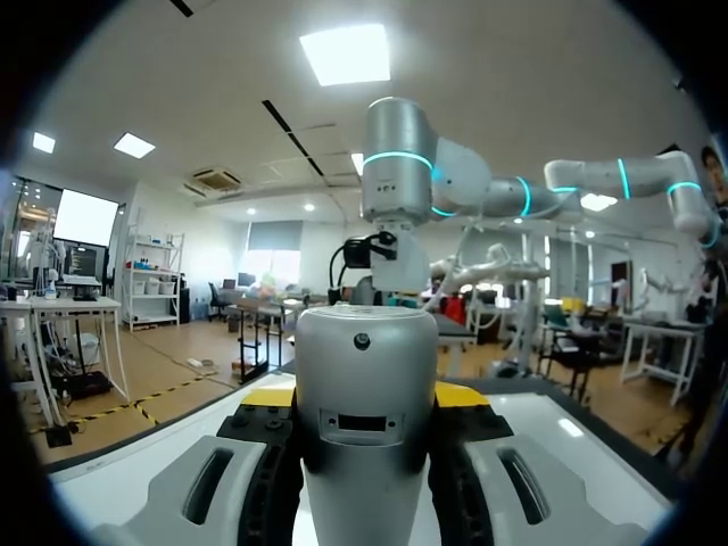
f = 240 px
<question>Give me the range from the camera to the probe at [366, 410]. (Unit: feet)</question>
<answer>0.2ft.</answer>
<question>Which of the two, pixel [167, 256] or pixel [437, 197], is further from the camera?</question>
<answer>Pixel [167, 256].</answer>
<question>depth from camera for pixel [201, 127]
(Unit: feet)</question>
<answer>5.9ft.</answer>
<question>Range to pixel [412, 214], in feet?</question>
<answer>0.9ft.</answer>
<question>I'd like to know the distance between the probe at [366, 410] and pixel [437, 197]. (Unit: feet)</question>
<answer>1.1ft.</answer>
<question>What is the direct line distance between pixel [280, 275] and pixel [201, 127], in feet?</question>
<answer>11.2ft.</answer>
<question>How far is pixel [221, 385] from where the picture was taken, in feet?</question>
<answer>5.7ft.</answer>
<question>At what distance from the camera does pixel [183, 271] appear, in feet?</question>
<answer>12.6ft.</answer>
